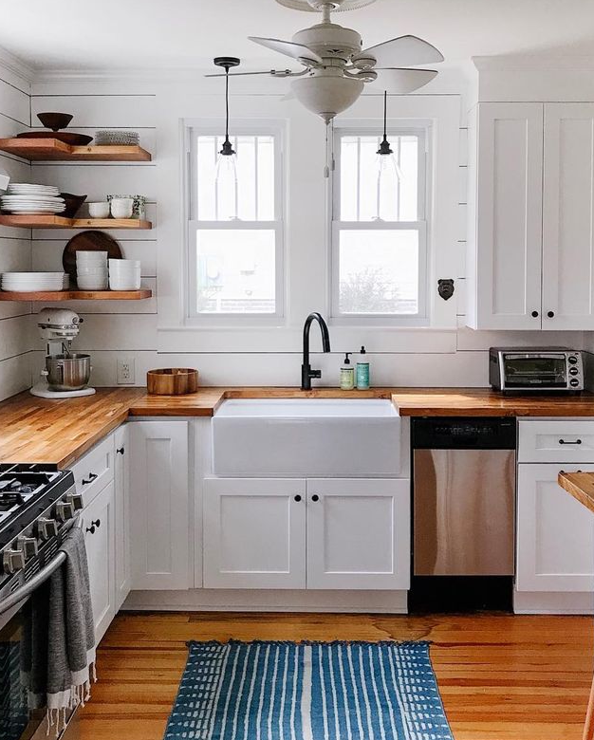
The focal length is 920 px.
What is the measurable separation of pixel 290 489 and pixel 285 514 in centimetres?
12

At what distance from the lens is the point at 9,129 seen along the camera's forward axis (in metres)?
4.26

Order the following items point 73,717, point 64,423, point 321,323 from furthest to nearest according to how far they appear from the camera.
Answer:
point 321,323
point 64,423
point 73,717

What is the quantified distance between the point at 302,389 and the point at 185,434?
74cm

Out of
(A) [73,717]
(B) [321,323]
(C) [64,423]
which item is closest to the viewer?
(A) [73,717]

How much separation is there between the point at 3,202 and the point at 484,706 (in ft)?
9.43

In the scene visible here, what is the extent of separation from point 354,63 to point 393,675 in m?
2.17

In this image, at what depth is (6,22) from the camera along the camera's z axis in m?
3.58

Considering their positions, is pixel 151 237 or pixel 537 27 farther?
pixel 151 237

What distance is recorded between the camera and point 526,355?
14.1 ft

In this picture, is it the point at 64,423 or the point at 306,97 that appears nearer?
the point at 306,97

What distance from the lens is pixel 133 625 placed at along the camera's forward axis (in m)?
3.96

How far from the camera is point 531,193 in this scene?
13.7 feet

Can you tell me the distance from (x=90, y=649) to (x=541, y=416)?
218cm

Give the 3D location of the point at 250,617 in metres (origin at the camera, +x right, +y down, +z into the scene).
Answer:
(-0.21, 1.09, 4.06)

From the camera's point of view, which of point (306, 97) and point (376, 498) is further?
point (376, 498)

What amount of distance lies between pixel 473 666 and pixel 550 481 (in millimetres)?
899

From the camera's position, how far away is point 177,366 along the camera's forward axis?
4.62 meters

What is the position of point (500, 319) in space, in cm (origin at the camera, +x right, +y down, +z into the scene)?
(94, -23, 425)

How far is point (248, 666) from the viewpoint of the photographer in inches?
139

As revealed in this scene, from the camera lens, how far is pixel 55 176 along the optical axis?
4.55 meters

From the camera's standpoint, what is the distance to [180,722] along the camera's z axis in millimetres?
3097

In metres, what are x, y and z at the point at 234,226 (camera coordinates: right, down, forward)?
(-0.31, -0.71, 4.58)
